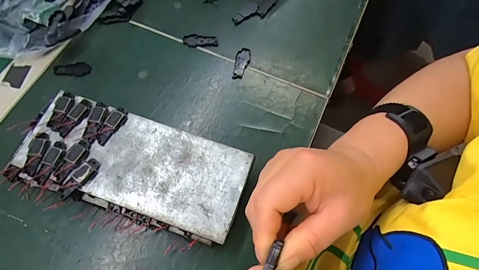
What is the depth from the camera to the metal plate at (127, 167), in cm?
26.1
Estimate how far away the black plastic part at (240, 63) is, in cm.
33.4
